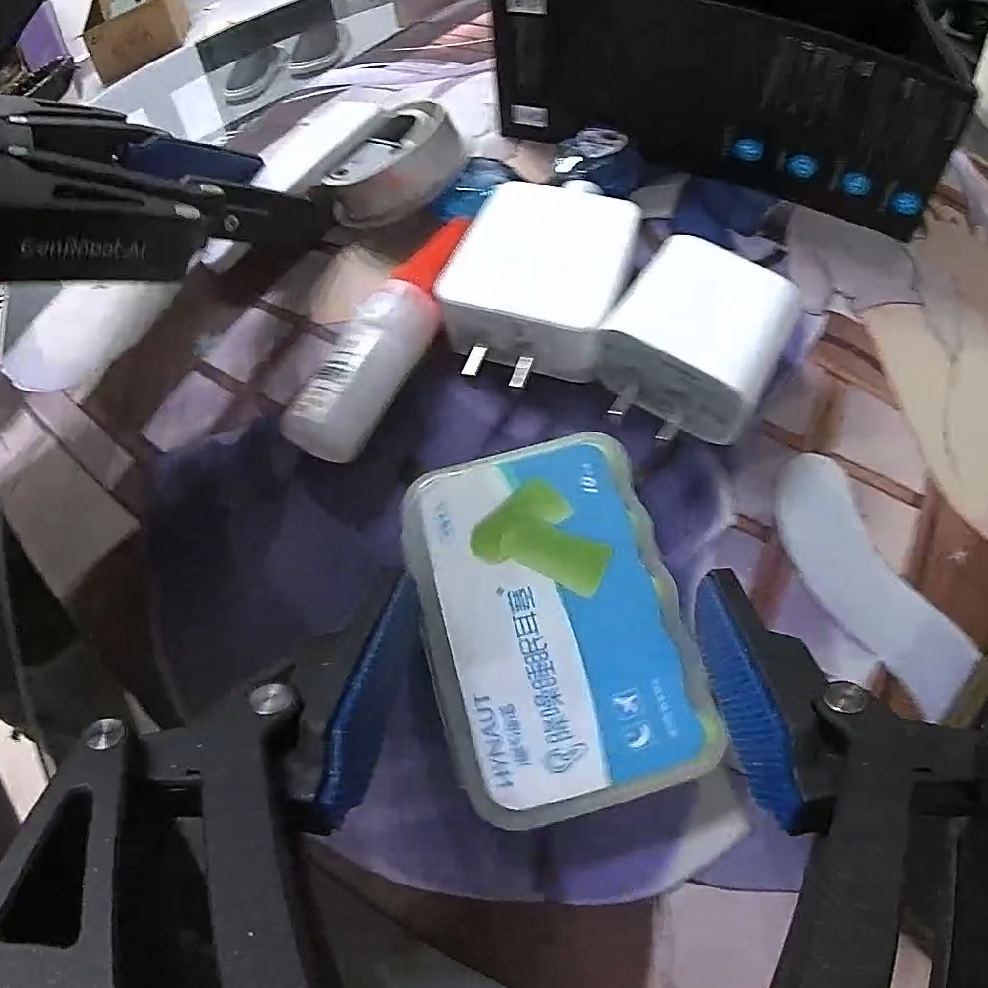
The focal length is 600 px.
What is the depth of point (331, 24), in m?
0.35
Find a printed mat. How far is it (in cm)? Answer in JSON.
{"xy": [871, 385], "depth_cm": 16.7}
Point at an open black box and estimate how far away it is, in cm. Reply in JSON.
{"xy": [724, 82], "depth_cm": 17.5}
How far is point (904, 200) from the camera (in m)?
0.18
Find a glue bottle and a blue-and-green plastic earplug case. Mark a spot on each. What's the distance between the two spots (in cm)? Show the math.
Glue bottle: pixel (373, 360), depth ≈ 14.6 cm
Blue-and-green plastic earplug case: pixel (563, 629), depth ≈ 11.4 cm
Gap across the image ≈ 7.4 cm
Depth gap = 14.6 − 11.4 = 3.2 cm
Straight-line distance = √(gap across the image² + depth gap²) = √(7.4² + 3.2²) = 8.1 cm
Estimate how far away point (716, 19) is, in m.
0.16
